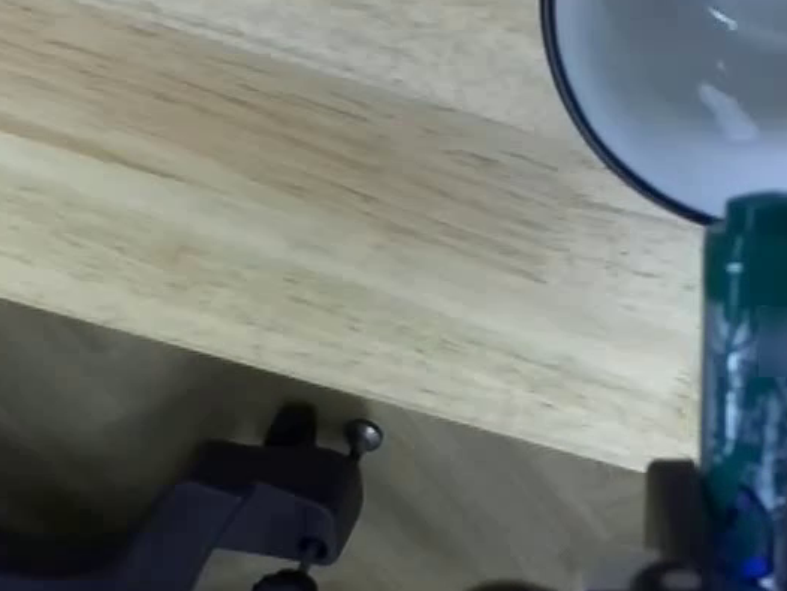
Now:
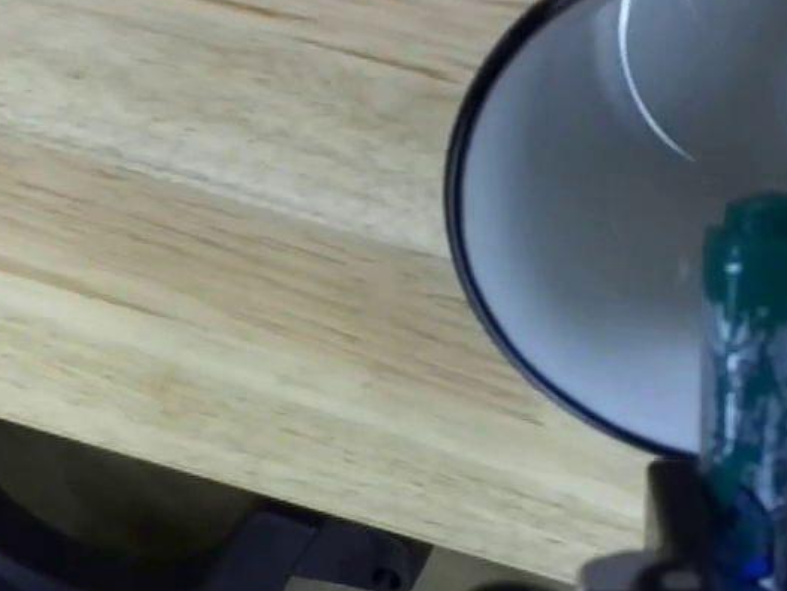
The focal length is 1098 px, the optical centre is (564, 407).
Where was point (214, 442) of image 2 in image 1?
[221, 314]
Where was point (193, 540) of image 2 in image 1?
[103, 524]
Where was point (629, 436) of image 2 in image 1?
[682, 207]
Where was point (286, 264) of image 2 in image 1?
[311, 122]
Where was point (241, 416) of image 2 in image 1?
[251, 285]
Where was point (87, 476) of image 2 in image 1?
out of view
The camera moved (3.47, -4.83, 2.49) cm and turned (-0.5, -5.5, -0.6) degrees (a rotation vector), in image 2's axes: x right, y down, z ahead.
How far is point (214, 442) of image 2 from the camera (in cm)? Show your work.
Same point in image 1: (221, 314)
Lens distortion: small
With the camera's turn undone = (221, 314) rotated by (0.5, 5.5, 0.6) degrees = (334, 304)
Parallax in y = 304 - 442 = -138 px
Pixels from centre = 304 - 407 = -103 px
Depth = (focal length × move down - pixels from centre × move ahead) / parallax = (1098 × (-4.83) - (-103) × 2.49) / (-138) = (-5303.34 - (-256.47)) / (-138) = -5046.87 / (-138) = 36.6 cm
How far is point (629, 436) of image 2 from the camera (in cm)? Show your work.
Same point in image 1: (682, 207)
Lens distortion: small
With the camera's turn undone = (682, 207) rotated by (0.5, 5.5, 0.6) degrees = (793, 196)
Parallax in y = 196 - 436 = -240 px
Pixels from centre = 196 - 407 = -211 px
Depth = (focal length × move down - pixels from centre × move ahead) / parallax = (1098 × (-4.83) - (-211) × 2.49) / (-240) = (-5303.34 - (-525.39)) / (-240) = -4777.95 / (-240) = 19.9 cm
